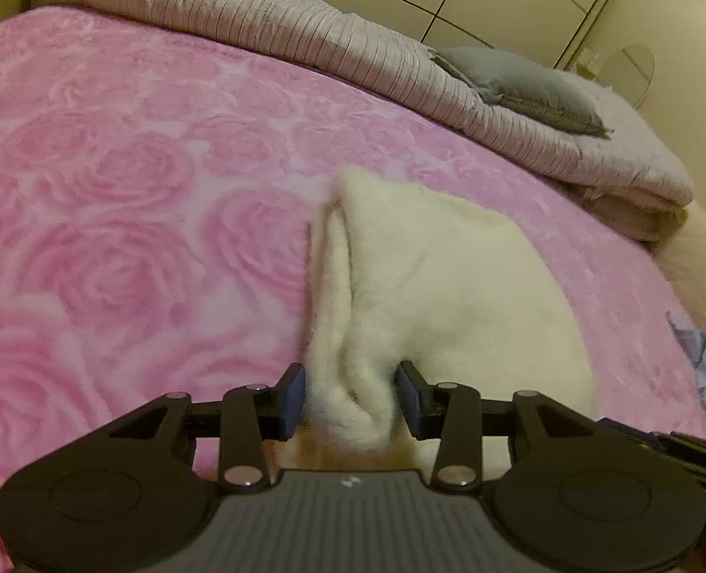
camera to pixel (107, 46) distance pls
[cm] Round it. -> Looks like 40 cm.
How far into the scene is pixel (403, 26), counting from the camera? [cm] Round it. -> Estimated at 168 cm.
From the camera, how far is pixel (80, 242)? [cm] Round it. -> Maybe 18 cm.
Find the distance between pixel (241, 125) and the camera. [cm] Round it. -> Estimated at 37 cm.
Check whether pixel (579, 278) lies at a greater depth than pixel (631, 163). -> nope
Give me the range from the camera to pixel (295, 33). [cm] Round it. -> 56 cm.
